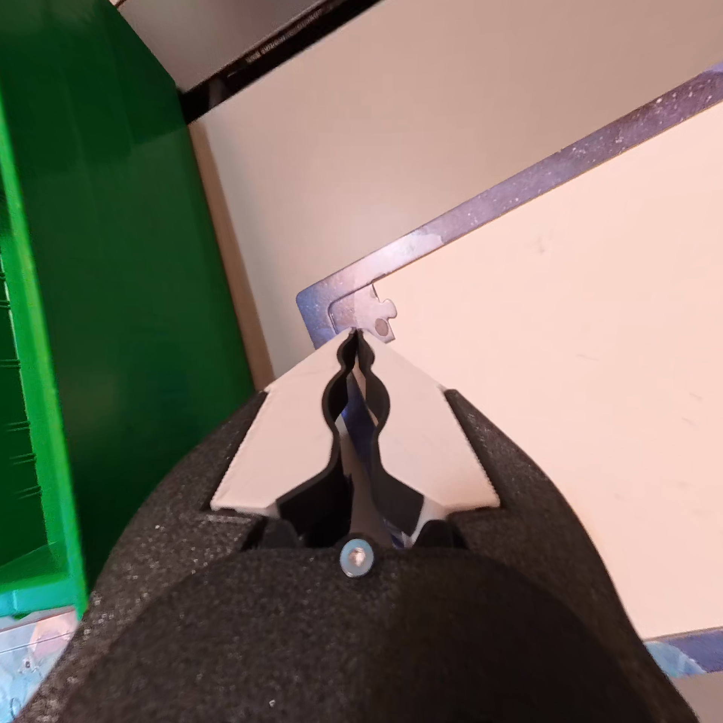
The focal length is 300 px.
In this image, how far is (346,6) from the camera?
17.3 centimetres

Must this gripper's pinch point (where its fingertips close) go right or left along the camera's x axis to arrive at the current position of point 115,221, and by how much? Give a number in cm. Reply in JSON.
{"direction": "left", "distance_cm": 8.9}

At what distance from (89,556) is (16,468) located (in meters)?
0.218

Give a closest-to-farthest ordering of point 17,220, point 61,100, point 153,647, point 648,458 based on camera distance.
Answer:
point 153,647 < point 17,220 < point 61,100 < point 648,458

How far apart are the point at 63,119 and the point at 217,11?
0.164 meters

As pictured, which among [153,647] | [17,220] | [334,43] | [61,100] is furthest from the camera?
[334,43]

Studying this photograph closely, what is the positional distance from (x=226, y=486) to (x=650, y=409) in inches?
6.32

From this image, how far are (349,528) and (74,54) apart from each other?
0.760 ft

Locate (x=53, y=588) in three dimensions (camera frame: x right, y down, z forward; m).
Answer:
(-0.143, 0.105, 0.141)

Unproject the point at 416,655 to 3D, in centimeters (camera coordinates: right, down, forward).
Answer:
(0.7, 4.0, 4.1)

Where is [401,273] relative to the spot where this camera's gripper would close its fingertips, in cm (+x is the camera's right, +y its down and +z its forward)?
(2.0, -3.1, 0.2)

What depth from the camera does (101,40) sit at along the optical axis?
0.441 ft

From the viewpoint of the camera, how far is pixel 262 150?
17.9 cm

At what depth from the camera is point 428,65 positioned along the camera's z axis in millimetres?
154

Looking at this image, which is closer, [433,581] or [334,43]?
[433,581]

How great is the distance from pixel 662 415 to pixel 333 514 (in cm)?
15.3

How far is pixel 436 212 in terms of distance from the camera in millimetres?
151

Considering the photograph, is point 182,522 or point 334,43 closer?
point 182,522

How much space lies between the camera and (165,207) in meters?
0.143

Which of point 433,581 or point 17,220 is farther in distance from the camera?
point 17,220

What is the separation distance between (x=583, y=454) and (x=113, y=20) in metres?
0.302

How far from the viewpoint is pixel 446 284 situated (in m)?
0.149

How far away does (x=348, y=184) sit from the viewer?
0.538 feet

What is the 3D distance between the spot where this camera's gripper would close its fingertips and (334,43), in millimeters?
163

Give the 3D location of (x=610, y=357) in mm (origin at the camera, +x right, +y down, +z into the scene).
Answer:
(107, -2, 130)

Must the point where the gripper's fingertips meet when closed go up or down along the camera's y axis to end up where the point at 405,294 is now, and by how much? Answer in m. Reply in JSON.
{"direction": "up", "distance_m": 0.020}

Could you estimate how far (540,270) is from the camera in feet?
0.453
